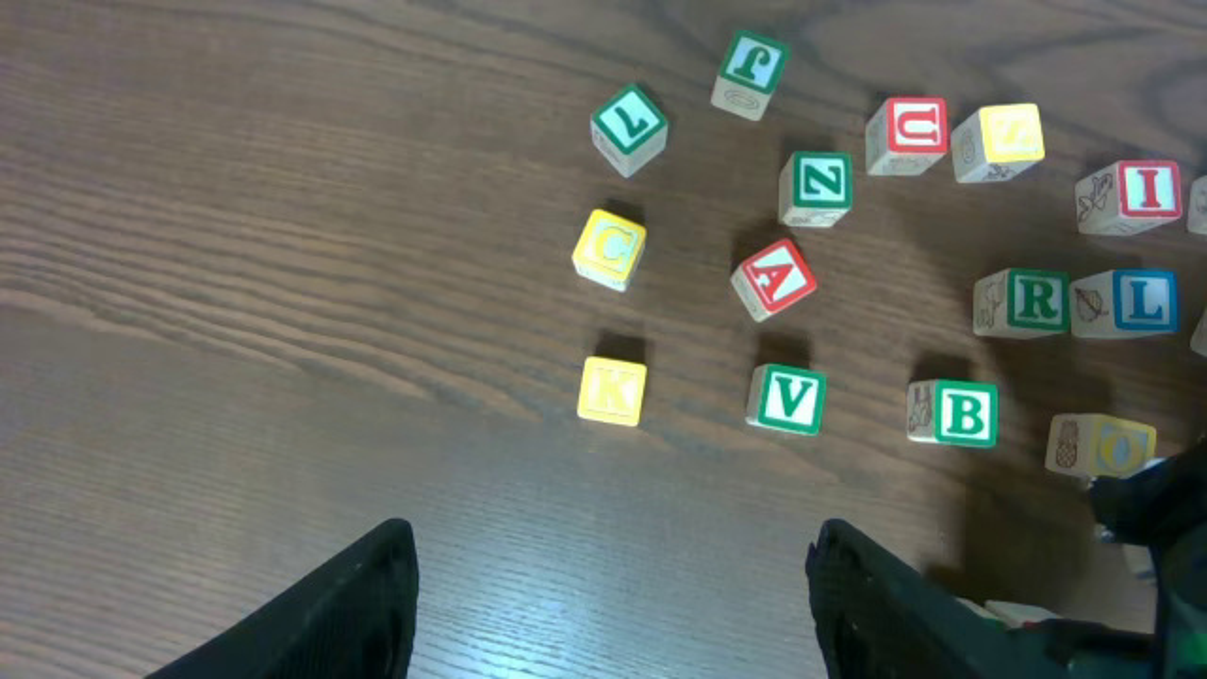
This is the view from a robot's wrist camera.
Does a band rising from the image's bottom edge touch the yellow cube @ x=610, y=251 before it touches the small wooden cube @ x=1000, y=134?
yes
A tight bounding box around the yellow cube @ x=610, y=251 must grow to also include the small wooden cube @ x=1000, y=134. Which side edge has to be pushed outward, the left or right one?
right
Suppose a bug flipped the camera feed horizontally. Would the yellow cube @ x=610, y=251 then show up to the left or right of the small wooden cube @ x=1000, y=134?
right
